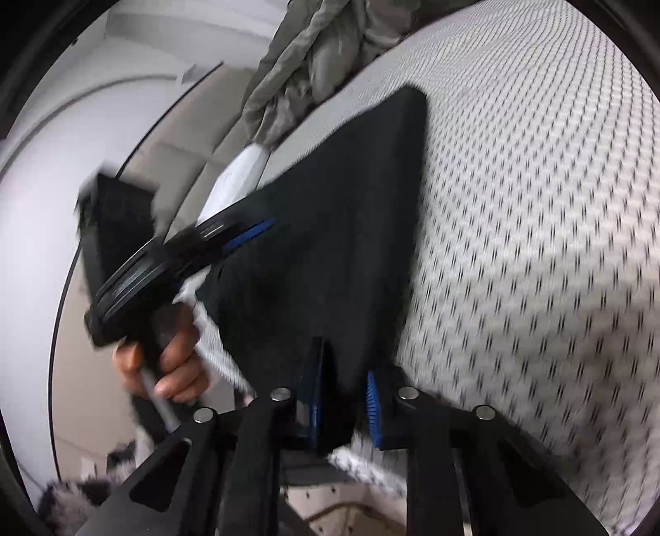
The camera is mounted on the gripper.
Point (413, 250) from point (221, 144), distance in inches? 58.5
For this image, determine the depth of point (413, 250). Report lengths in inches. 5.2
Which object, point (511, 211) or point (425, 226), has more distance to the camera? point (425, 226)
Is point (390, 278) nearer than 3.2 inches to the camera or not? No
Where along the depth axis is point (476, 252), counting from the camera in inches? 3.9
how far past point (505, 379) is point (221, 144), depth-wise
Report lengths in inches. 44.2
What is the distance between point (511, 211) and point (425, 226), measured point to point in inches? 2.0
